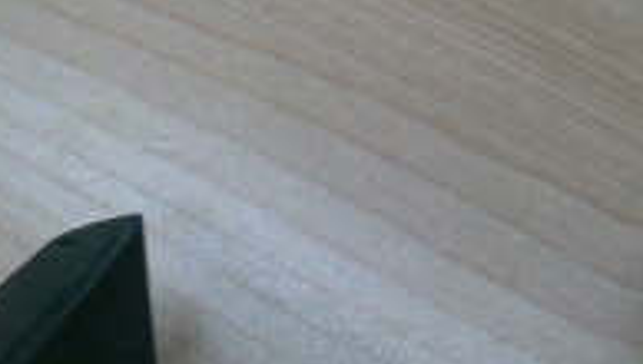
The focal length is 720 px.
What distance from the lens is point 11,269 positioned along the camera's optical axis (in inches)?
4.43

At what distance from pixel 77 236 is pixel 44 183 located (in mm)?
37

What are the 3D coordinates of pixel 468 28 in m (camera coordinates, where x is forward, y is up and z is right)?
(0.127, 0.027, 0.026)

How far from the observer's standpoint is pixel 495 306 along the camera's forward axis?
0.108 meters

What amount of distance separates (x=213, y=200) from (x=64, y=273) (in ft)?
0.135

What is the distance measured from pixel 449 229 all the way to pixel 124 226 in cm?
5.1

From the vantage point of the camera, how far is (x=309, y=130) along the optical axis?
0.121 m

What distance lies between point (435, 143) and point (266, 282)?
36 millimetres

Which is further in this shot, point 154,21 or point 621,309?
point 154,21

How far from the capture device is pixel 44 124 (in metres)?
0.123

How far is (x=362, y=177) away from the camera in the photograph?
118 mm

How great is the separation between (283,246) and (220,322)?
15mm

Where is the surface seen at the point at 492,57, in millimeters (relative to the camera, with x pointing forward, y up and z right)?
(125, 22, 30)

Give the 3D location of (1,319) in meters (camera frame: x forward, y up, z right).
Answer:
(0.068, -0.013, -0.030)

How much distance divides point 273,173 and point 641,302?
6.1 centimetres

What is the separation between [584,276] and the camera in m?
0.109

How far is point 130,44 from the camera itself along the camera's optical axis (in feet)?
0.422

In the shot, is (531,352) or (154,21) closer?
(531,352)

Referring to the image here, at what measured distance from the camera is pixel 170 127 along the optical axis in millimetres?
121

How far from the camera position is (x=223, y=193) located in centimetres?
11.7
